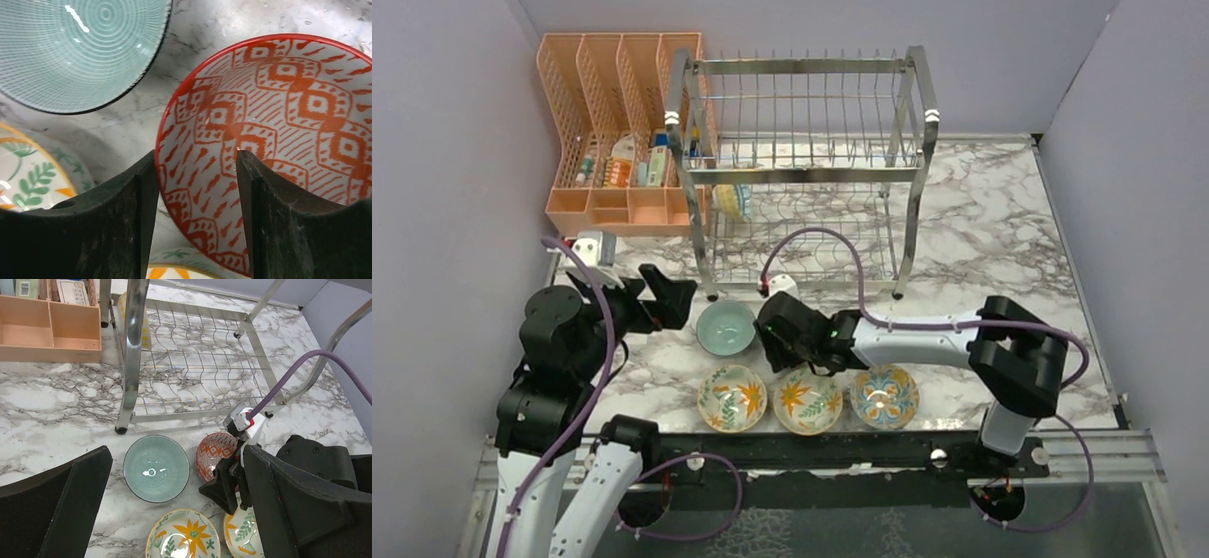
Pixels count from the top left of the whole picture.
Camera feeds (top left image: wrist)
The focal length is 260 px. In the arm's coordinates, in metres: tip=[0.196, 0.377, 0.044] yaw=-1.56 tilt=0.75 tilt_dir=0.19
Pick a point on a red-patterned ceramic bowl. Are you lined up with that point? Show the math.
Red-patterned ceramic bowl: pixel (308, 115)
Where the gripper would land if it went straight down: (198, 154)
Error right in the picture ≈ 0.060 m
Error up in the picture ≈ 0.022 m
Picture right, in the arm's axes = (cos(yaw), sin(yaw)) = (cos(-1.56), sin(-1.56)) = (0.011, -1.000)
Picture up, in the arm's axes = (-sin(yaw), cos(yaw)) = (1.000, 0.011)
Move = error right × picture right + error up × picture up = 0.060 × (0.011, -1.000) + 0.022 × (1.000, 0.011) = (0.023, -0.060) m
Goal = tip + move = (0.196, 0.377) + (0.023, -0.060) = (0.219, 0.317) m
Length of the move = √(0.023² + (-0.060)²) = 0.064 m
Lined up (within 0.02 m)? 0.064 ≥ 0.02, so no
